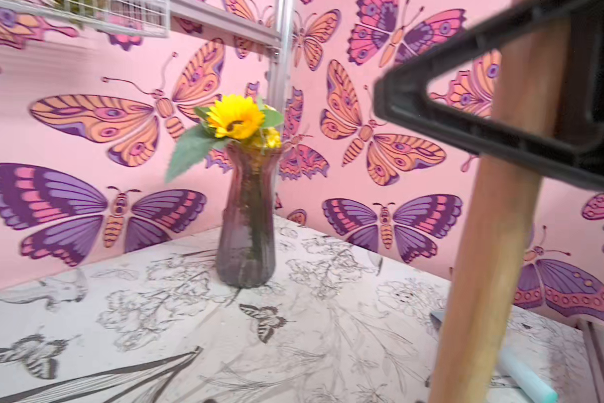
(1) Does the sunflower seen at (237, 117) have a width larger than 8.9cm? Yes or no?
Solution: no
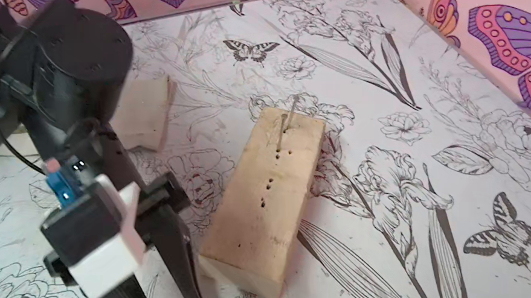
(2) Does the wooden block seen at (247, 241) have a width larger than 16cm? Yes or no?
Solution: no
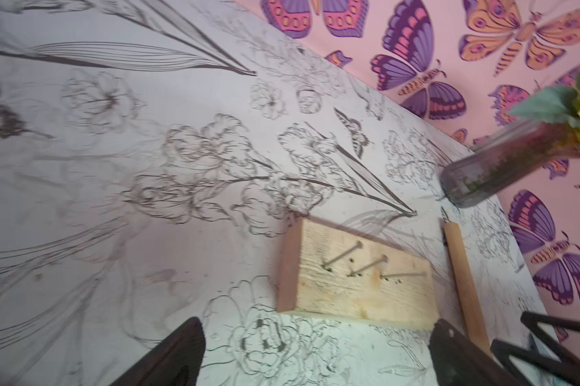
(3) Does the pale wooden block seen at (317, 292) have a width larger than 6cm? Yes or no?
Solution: yes
